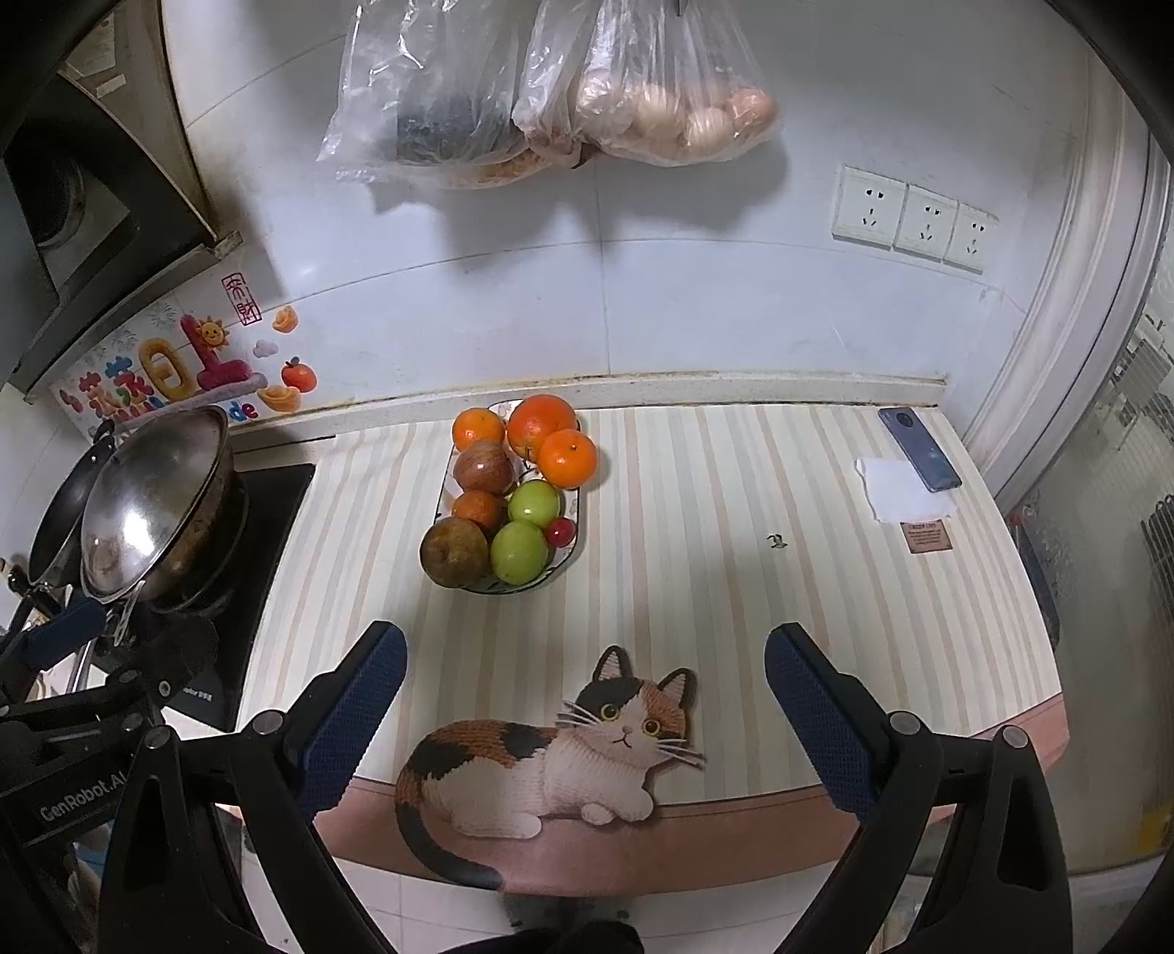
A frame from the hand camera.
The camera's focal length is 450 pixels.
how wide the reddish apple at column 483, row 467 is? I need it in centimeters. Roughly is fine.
7 cm

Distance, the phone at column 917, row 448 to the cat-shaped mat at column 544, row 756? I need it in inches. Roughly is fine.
24 in

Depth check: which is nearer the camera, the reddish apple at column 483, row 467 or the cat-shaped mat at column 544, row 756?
the cat-shaped mat

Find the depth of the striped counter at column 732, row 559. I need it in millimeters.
449 mm

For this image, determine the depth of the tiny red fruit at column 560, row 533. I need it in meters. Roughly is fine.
0.44 m

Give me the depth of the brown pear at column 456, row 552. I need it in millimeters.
385 mm

